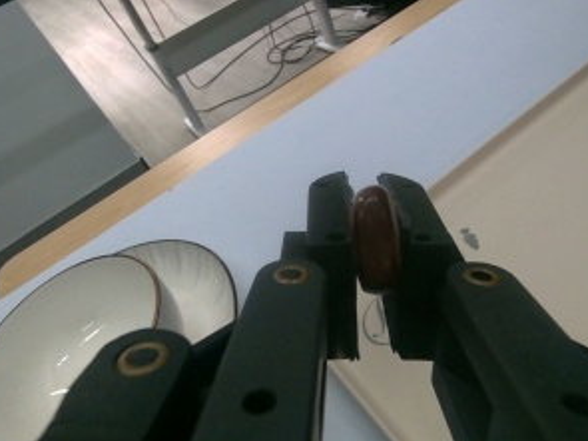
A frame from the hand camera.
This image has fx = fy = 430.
Of point column 313, row 276 and point column 423, row 382, which has the smaller depth? Answer: point column 313, row 276
Distance of point column 108, row 308 from camera < 0.6 m? Answer: Yes.
i need the depth for point column 152, row 236
Give it in metres. Leave out the unit. Answer: 0.402
